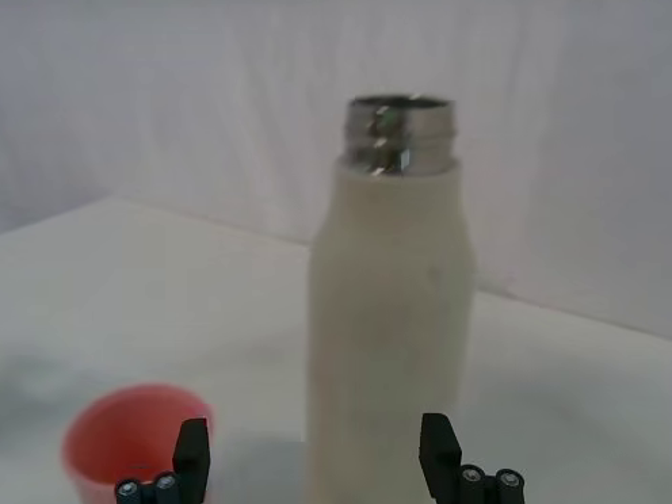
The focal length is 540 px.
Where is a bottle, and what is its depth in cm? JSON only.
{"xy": [390, 271], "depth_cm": 19.4}
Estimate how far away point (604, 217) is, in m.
0.442
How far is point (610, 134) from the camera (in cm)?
41.7
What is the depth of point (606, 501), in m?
0.303
